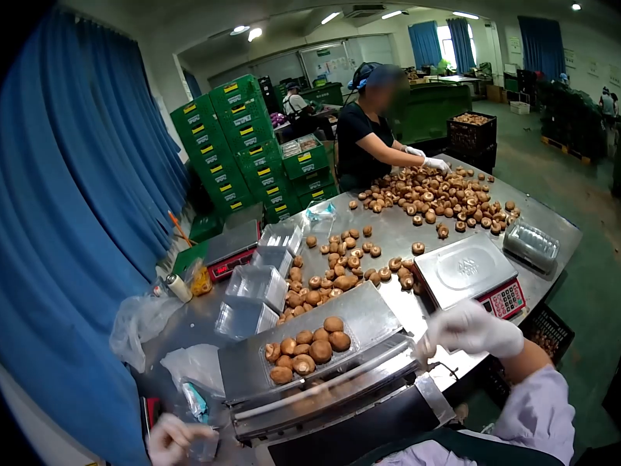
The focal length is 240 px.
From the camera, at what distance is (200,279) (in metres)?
1.05

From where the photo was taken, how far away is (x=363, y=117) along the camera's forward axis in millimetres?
1093

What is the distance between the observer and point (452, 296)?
56.4 cm

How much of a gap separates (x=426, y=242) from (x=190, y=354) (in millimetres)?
1006

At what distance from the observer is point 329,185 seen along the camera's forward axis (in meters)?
2.19

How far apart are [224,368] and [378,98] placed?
136.6 cm

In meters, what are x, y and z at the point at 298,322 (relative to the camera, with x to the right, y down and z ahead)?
(-0.035, 0.235, 0.602)

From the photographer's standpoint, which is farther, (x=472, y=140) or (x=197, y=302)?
(x=472, y=140)

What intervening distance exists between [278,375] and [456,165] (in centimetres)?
147.2

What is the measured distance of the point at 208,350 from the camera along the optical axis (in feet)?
2.44

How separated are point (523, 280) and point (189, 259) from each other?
6.586 ft

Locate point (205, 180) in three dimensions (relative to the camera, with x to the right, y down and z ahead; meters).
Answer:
(-0.970, -0.484, 2.017)

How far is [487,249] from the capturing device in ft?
2.02

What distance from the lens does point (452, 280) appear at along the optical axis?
0.60 meters

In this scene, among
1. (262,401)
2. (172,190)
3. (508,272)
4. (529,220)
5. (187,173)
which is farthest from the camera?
(187,173)

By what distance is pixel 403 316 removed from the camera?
75.1 cm

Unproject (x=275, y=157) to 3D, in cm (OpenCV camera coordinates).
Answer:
(-31.1, -65.1, 197.5)

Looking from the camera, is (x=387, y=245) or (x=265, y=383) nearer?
(x=265, y=383)

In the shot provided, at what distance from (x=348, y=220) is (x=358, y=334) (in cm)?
67.0

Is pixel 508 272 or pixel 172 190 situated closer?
pixel 508 272

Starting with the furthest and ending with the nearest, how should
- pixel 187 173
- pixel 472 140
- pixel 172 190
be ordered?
pixel 187 173 → pixel 172 190 → pixel 472 140

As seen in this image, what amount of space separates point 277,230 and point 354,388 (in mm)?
785

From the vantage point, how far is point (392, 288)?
0.79 meters
